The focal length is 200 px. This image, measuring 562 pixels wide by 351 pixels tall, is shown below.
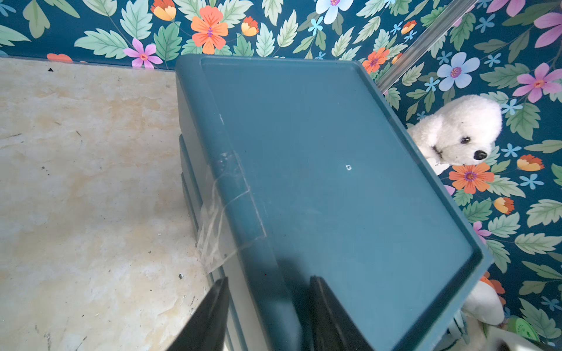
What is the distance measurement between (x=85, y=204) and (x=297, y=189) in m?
0.299

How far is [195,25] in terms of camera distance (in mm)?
372

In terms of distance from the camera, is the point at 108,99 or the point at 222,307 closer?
the point at 222,307

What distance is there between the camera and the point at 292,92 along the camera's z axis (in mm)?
153

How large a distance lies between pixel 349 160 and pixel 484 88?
63.1 centimetres

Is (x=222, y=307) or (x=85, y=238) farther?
(x=85, y=238)

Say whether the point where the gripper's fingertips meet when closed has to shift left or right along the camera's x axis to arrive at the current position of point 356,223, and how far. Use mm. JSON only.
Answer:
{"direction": "right", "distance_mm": 54}

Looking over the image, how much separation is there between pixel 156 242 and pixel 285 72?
259 mm

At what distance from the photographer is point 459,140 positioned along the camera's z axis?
38.1 cm

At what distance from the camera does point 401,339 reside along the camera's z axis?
0.347 ft

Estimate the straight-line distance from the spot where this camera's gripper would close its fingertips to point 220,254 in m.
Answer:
0.034

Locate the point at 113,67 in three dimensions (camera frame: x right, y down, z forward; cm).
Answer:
(-29.4, -19.1, 36.3)

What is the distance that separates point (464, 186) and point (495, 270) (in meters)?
0.216

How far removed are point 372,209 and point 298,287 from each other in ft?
0.253

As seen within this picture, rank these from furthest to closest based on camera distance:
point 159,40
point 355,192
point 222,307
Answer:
point 159,40, point 355,192, point 222,307

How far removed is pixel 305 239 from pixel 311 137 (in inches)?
2.72

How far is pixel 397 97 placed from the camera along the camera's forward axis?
67.9 cm

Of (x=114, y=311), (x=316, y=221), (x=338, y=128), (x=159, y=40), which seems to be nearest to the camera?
(x=316, y=221)

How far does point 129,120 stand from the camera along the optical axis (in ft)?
1.076

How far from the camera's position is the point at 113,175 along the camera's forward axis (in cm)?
28.4

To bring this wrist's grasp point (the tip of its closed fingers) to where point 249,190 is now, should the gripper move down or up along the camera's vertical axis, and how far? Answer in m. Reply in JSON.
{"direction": "up", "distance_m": 0.044}

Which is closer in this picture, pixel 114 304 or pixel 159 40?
pixel 114 304

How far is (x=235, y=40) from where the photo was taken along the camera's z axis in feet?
1.370

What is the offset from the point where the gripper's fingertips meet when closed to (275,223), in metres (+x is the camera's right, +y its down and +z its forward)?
(0.002, -0.028, 0.008)

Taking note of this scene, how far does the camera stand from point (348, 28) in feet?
1.578

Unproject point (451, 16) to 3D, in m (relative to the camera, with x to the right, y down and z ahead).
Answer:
(0.477, -0.399, 0.519)

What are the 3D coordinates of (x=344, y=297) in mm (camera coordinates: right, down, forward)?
(38, 58, 101)
